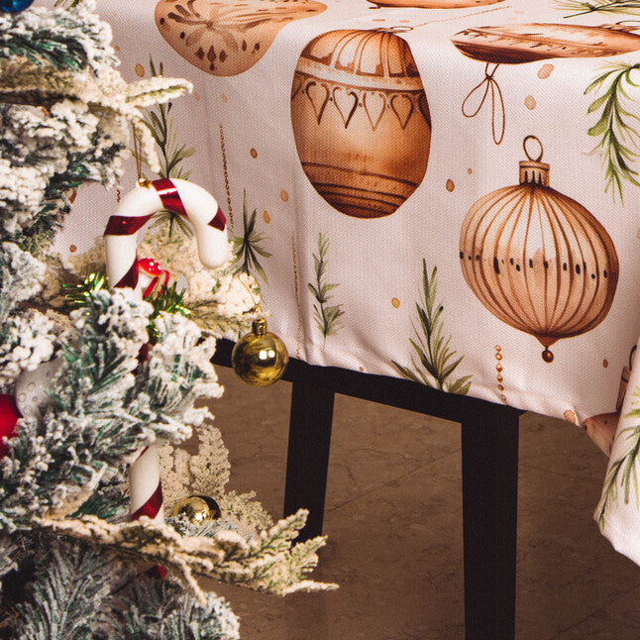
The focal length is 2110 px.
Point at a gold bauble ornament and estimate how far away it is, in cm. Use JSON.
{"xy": [259, 355], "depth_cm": 102.8}
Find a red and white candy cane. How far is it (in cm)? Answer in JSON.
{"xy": [149, 278], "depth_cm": 97.0}
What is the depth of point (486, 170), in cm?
110.4
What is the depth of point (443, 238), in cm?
112.8
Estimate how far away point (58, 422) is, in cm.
88.8
